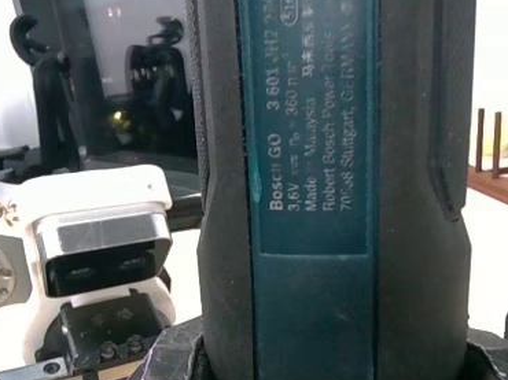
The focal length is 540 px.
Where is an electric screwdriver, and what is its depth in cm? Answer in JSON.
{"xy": [332, 56], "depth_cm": 5.9}
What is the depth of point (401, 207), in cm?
6.2
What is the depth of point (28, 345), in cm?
21.4
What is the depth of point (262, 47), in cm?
6.0
